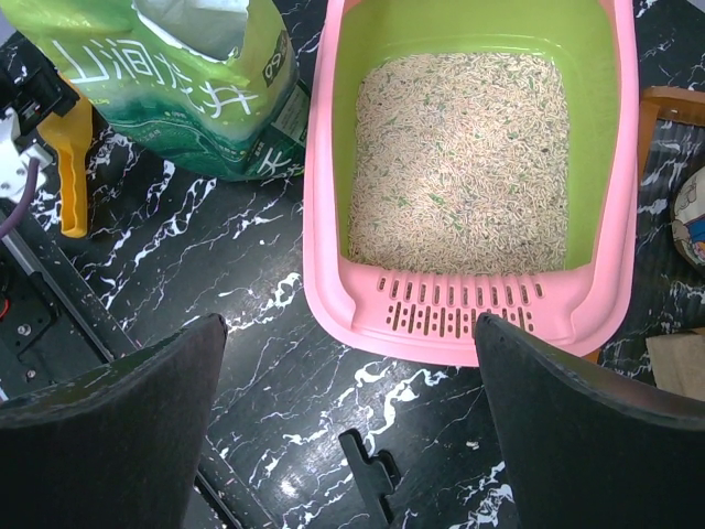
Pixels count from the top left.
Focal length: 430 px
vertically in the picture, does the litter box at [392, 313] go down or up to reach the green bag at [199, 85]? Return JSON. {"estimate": "up"}
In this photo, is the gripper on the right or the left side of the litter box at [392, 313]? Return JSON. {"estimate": "left"}
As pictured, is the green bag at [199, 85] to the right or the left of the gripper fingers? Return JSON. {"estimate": "left"}
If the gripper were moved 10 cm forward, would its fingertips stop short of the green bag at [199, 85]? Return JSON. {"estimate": true}
